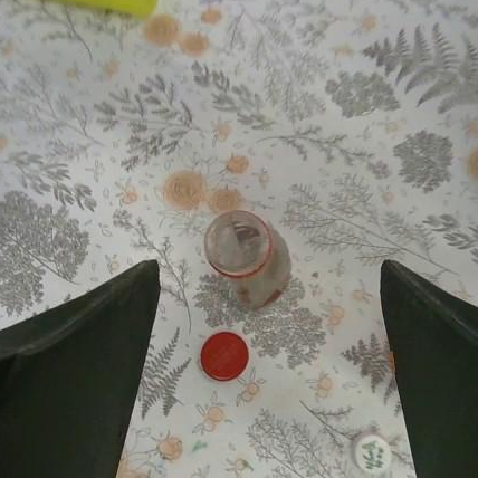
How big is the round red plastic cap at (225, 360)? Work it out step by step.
Real span: about 3.8 cm
Edges: (225, 332), (225, 380)
Span in the image = 380 - 332 = 48 px
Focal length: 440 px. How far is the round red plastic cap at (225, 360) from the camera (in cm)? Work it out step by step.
Distance from the camera = focal length * real span / span in the image = 440 * 3.8 / 48 = 34.8 cm
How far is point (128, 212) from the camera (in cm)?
40.8
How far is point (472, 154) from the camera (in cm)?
41.9
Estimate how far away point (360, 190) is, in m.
0.411
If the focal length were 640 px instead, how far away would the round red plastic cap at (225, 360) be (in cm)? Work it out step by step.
Distance from the camera = focal length * real span / span in the image = 640 * 3.8 / 48 = 50.7 cm
